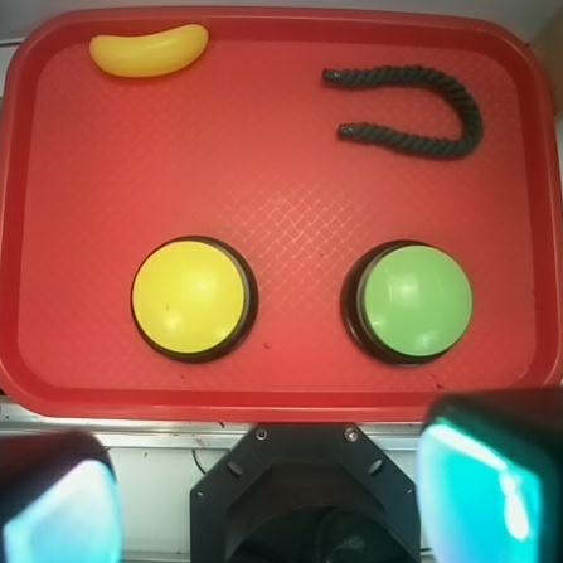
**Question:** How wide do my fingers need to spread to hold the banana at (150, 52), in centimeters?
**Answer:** 3.0 cm.

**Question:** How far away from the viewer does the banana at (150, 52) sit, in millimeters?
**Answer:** 289 mm.

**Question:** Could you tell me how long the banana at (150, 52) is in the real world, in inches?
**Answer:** 3.4 in.

